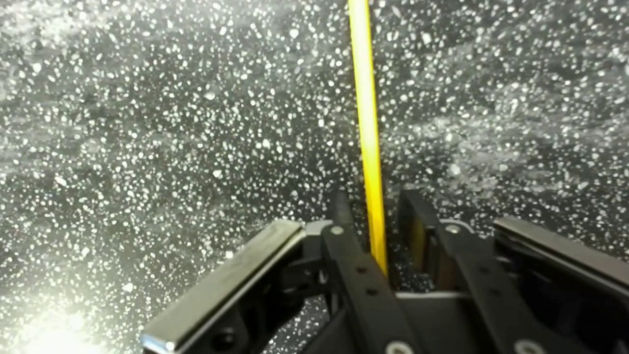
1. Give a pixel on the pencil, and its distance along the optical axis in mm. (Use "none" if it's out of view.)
367,108, 152 mm
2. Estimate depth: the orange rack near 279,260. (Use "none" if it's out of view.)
none
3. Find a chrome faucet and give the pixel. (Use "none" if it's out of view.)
none
